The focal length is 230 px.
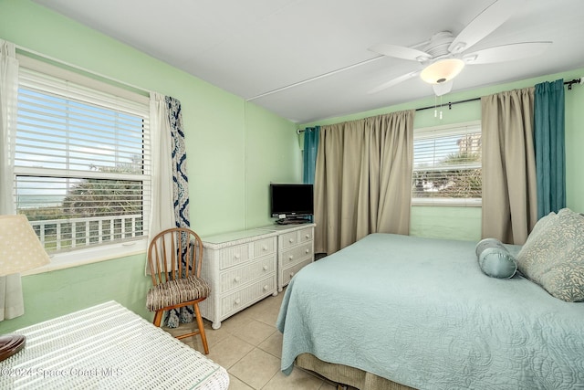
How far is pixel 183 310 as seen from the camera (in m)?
2.19

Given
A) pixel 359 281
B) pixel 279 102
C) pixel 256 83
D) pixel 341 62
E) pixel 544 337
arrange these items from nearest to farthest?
pixel 544 337
pixel 359 281
pixel 341 62
pixel 256 83
pixel 279 102

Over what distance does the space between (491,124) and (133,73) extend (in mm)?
3674

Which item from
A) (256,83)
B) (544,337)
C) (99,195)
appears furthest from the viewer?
(256,83)

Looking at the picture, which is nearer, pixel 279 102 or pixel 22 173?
pixel 22 173

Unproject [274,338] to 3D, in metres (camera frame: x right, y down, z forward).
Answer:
(-0.16, 1.25, 2.00)

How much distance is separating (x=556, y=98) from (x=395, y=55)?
205cm

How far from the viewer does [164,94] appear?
2.19m

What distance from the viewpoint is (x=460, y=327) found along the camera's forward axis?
43.8 inches

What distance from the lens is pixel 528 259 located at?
146 centimetres

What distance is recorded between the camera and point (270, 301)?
2.67 m

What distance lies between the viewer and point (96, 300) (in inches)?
69.3

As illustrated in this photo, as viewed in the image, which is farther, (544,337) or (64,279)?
(64,279)

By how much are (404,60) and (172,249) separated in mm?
2761

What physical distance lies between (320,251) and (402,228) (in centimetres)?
131

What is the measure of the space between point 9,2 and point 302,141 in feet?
11.0

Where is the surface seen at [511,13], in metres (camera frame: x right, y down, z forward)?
(1.14, -0.94, 1.19)

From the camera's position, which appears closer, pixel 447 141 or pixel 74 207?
pixel 74 207

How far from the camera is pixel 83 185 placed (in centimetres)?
173

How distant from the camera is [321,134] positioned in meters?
3.76

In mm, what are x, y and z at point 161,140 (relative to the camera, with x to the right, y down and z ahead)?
(-1187, -500, 2094)

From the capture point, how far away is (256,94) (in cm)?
292

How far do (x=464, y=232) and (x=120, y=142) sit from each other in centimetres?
380
